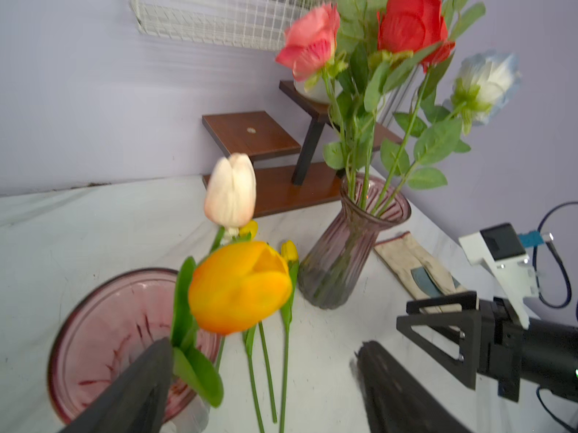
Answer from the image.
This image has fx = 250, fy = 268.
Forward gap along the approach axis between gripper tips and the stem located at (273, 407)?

12.1 centimeters ahead.

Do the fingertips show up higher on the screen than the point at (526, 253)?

No.

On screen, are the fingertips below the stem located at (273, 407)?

No.

